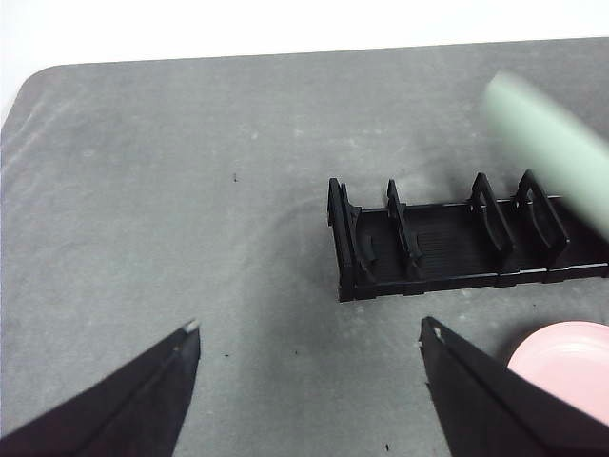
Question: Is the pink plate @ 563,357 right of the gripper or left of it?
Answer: right

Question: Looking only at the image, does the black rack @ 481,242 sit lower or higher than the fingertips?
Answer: higher

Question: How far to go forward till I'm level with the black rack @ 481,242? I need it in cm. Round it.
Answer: 38 cm

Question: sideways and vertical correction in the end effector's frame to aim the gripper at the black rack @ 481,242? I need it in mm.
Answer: 203 mm right and 127 mm down

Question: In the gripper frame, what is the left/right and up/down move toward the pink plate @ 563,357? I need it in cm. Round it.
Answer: 26 cm right and 21 cm down

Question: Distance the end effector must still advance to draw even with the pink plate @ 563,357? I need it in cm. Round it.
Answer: 27 cm

